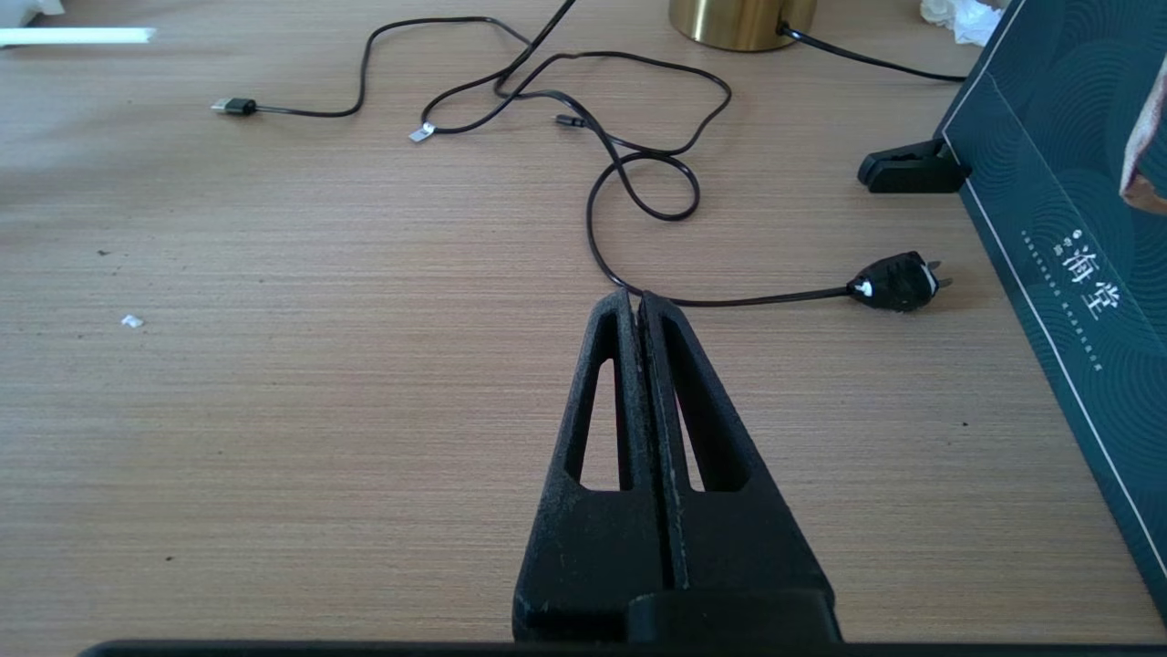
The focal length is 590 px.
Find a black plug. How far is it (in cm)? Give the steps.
Pixel: (893, 286)
Edges: (852, 297), (934, 273)
Span in the image = √((934 - 852)² + (297 - 273)²) = 85 px
Physical span ≈ 4.9 cm
Distance = focal length · physical span / span in the image = 590 · 4.9 / 85 = 34.0 cm
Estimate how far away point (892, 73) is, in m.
0.465
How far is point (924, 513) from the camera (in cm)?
27.8
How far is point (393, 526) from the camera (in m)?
0.270
